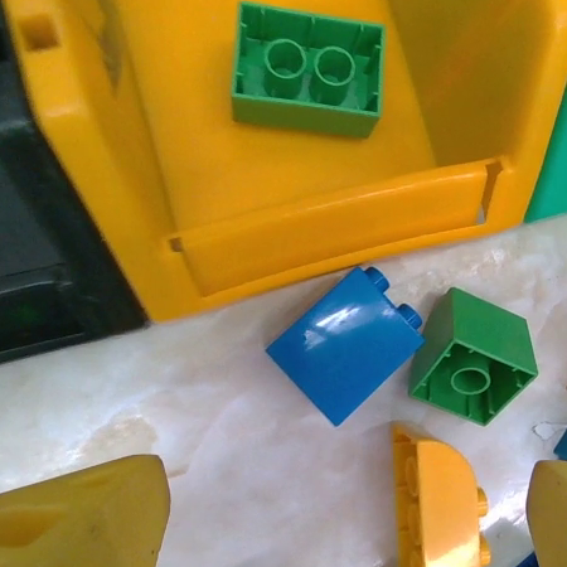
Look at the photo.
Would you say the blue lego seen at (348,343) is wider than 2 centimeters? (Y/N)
Y
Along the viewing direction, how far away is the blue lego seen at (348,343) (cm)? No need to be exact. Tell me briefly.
The depth is 15 centimeters.
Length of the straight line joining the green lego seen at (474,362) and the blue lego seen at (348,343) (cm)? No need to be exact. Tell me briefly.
Somewhere around 5 centimeters.
